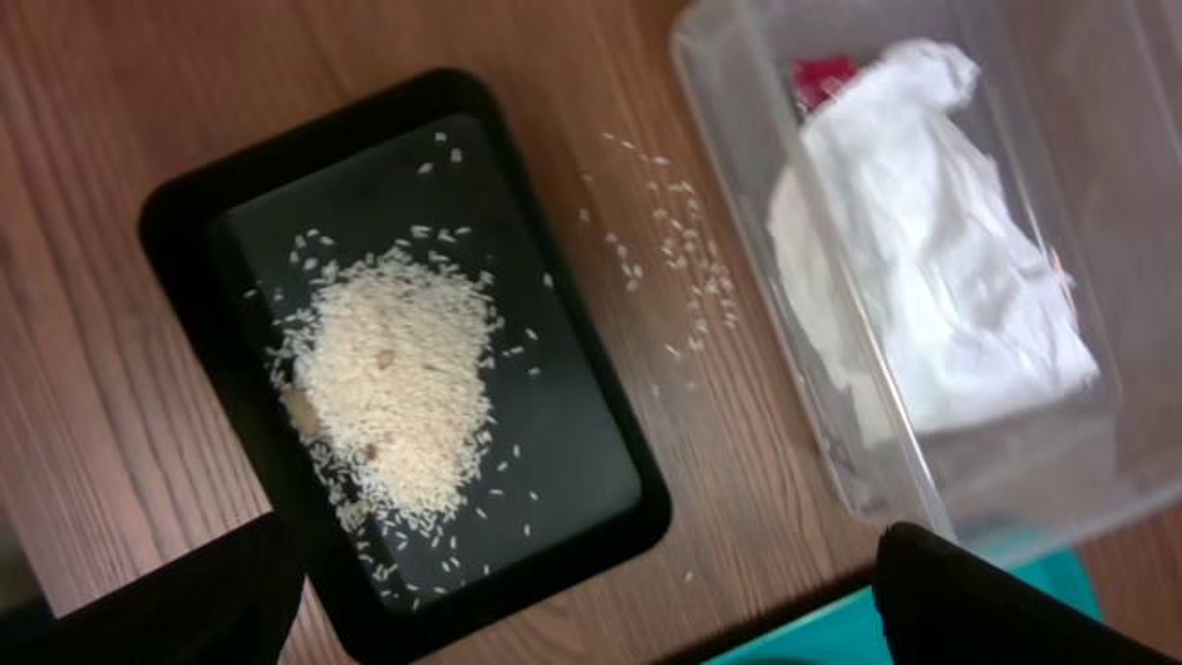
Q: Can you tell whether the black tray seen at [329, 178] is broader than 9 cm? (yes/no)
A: Yes.
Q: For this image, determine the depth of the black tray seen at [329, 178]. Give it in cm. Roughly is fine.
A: Around 33 cm.
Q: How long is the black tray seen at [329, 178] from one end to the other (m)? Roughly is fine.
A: Around 0.30 m.
